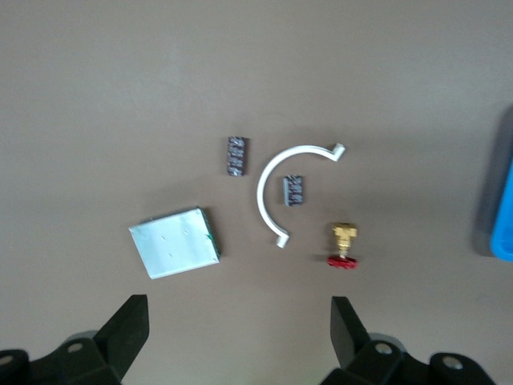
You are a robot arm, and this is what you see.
The correct sideways move for the gripper to avoid the dark electrolytic capacitor seen at (292,182) is to the left.
To align with the gripper, the white curved clip seen at (339,148) must be shifted in the image frame to the left.
